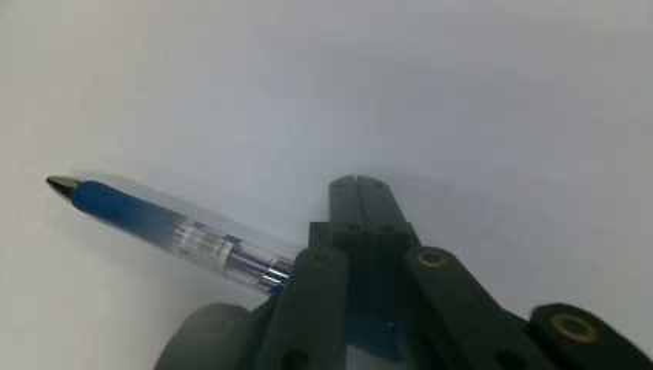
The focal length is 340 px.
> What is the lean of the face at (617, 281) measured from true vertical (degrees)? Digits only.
90
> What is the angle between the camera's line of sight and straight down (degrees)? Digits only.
17
